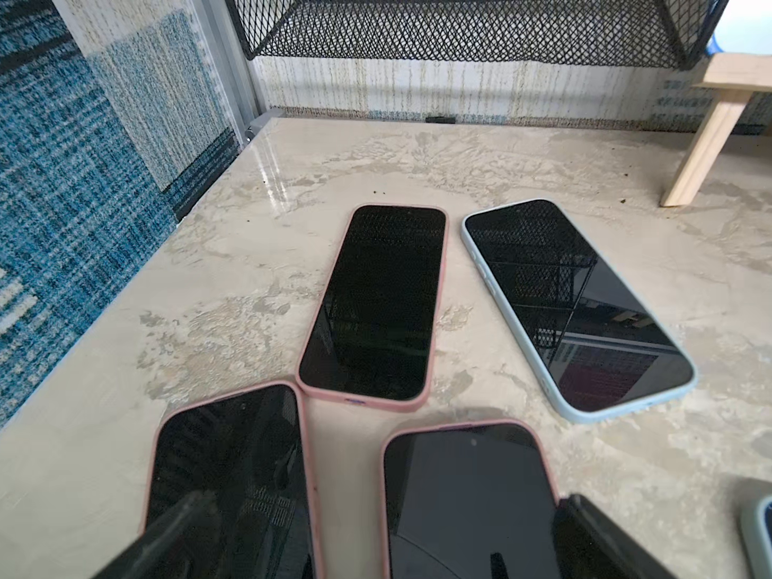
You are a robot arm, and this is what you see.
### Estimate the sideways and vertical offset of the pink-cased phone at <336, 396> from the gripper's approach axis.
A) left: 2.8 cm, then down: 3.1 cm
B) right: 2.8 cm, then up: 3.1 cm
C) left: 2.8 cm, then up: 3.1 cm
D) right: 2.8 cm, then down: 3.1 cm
A

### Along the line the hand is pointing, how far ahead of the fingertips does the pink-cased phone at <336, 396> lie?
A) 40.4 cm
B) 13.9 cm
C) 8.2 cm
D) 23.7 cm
C

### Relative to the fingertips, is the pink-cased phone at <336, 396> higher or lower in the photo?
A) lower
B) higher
B

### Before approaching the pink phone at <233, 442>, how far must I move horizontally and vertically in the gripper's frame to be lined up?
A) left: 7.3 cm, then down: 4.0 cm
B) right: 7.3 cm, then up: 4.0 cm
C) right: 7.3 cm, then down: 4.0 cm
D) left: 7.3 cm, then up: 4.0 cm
A

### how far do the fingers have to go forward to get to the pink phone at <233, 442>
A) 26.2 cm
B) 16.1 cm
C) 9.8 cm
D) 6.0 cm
D

